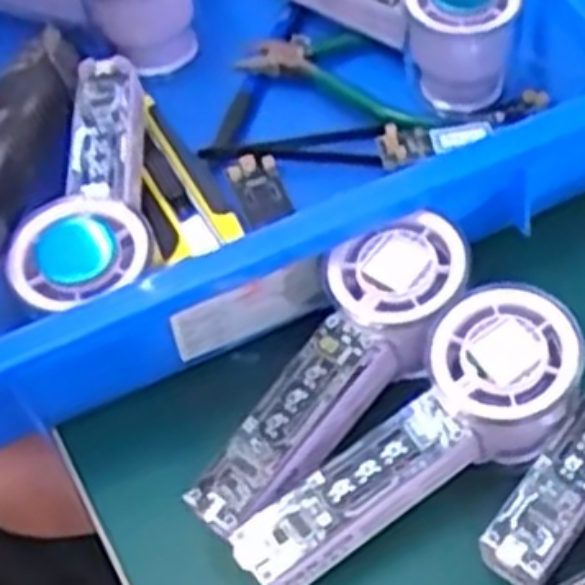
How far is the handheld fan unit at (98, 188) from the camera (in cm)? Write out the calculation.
Edge pixels: (129, 60), (33, 310)
Physical size ≈ 11.4 cm
Apparent size = √((129 − 33)² + (310 − 60)²) = 268 px
Focal length ≈ 1090 px
Depth = focal length × physical size / apparent size = 1090 × 11.4 / 268 = 46.4 cm
